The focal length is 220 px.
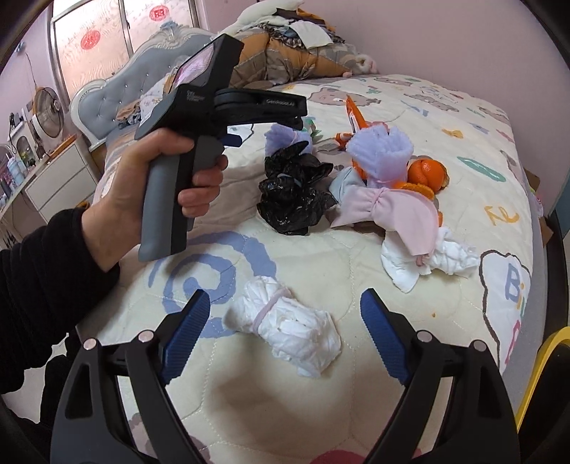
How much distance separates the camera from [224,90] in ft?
0.47

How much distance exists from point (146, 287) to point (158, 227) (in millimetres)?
69

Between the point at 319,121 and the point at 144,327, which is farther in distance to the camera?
the point at 319,121

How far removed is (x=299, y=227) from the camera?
0.20 meters

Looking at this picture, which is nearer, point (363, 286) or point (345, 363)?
point (345, 363)

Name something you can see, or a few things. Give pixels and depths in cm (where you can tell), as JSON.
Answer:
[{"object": "white wad", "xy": [288, 329], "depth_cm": 11.4}, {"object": "yellow-rimmed bin", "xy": [549, 361]}]

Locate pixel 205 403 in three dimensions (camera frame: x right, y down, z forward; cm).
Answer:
(-5.4, 11.3, 10.4)

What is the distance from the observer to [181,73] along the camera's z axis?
0.17 metres

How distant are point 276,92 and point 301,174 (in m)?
0.10

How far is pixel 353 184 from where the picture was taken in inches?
9.12

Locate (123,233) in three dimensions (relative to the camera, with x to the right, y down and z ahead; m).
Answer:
(-0.143, 0.002, 0.154)

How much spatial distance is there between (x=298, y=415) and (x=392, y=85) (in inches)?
47.69

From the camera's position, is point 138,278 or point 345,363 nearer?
point 345,363

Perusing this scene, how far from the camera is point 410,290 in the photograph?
0.483 feet

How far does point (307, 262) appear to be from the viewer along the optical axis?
0.604 ft

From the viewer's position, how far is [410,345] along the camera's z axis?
0.223ft

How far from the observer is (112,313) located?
0.503 ft

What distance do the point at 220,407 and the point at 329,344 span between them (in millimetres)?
84
